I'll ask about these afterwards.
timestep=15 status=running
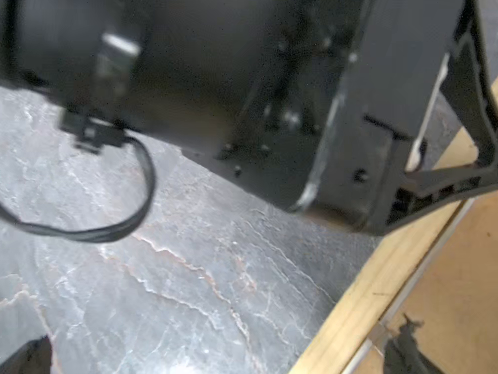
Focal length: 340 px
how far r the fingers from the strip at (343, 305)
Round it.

7 cm

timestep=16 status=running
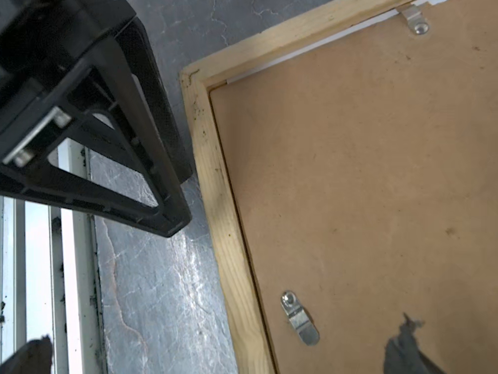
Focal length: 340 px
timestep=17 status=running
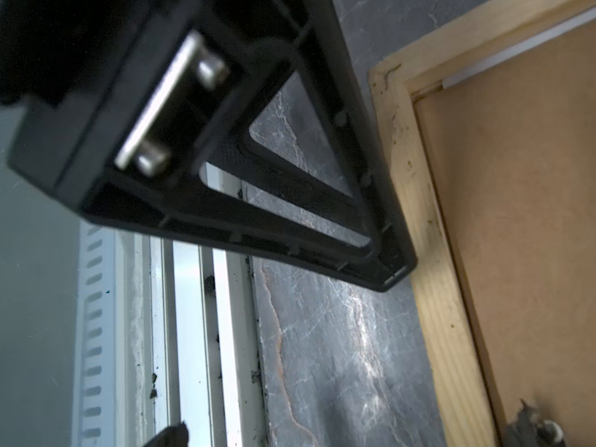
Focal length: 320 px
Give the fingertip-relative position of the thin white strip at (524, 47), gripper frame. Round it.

7 cm to the right, 10 cm up, 7 cm forward

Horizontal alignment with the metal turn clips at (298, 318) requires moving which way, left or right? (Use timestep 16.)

right

